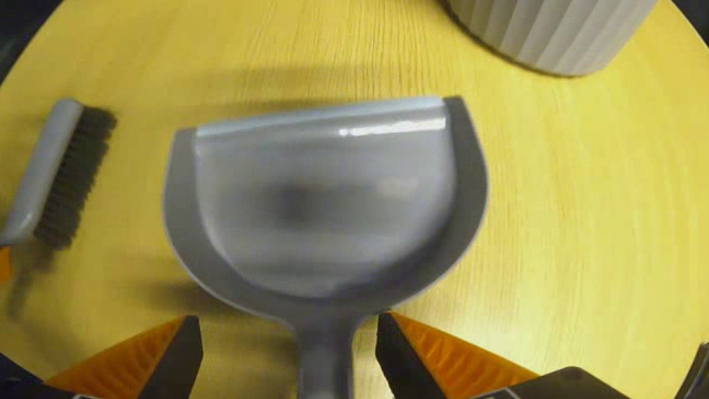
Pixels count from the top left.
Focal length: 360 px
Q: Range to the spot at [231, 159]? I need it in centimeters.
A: 20.8
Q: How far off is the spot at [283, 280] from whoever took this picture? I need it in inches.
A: 7.6
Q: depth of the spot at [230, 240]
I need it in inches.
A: 7.8
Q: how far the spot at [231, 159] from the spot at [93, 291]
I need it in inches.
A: 6.0
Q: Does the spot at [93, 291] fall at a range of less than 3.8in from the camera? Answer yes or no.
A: no
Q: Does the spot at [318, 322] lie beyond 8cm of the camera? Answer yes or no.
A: yes
